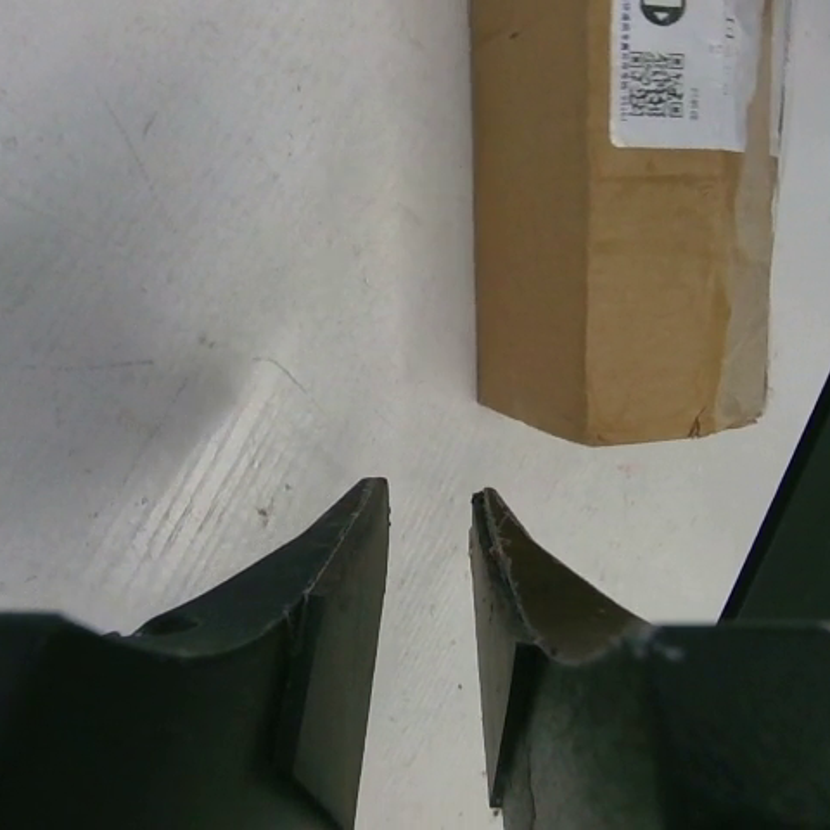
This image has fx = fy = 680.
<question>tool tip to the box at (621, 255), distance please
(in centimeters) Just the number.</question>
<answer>8.8</answer>
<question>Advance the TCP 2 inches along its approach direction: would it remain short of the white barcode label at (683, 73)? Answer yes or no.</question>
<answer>Yes.</answer>
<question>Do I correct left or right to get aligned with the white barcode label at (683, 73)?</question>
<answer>right</answer>
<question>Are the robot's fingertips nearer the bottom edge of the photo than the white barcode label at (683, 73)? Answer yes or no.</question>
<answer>Yes.</answer>
